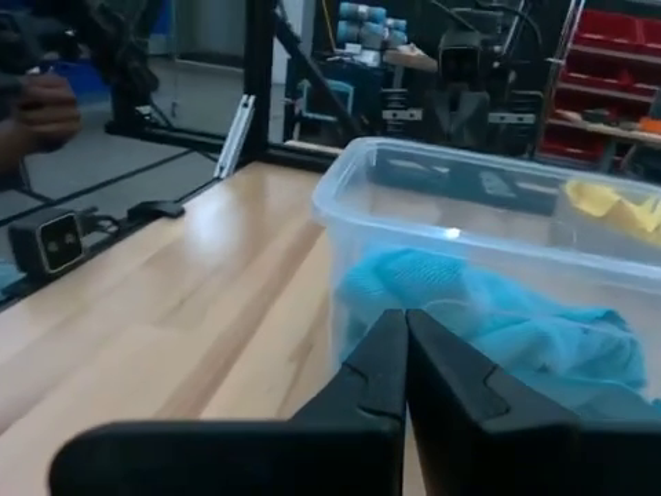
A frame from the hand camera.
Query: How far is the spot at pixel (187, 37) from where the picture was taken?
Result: 474.4cm or so.
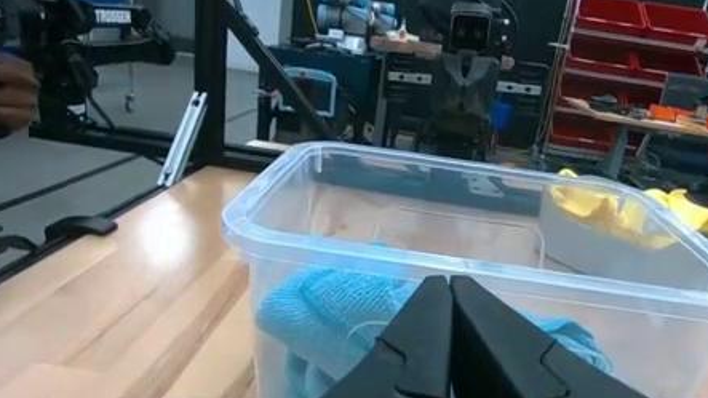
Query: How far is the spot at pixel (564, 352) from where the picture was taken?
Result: 7.1cm or so.
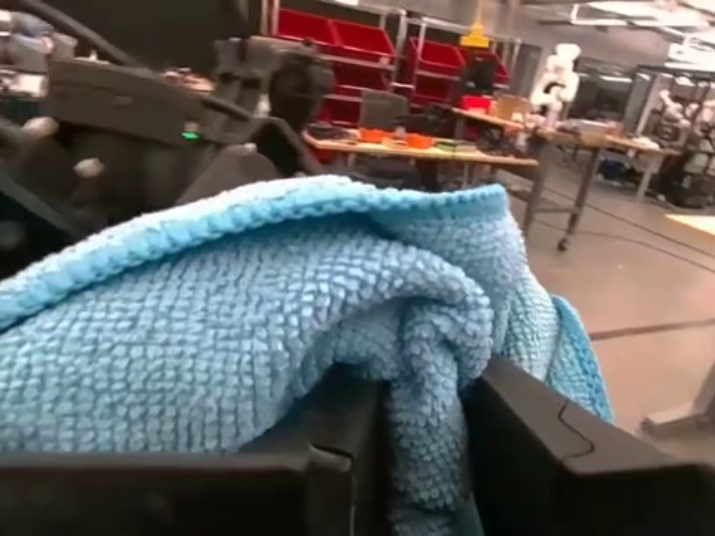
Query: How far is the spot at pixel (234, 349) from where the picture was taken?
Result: 6.8cm or so.
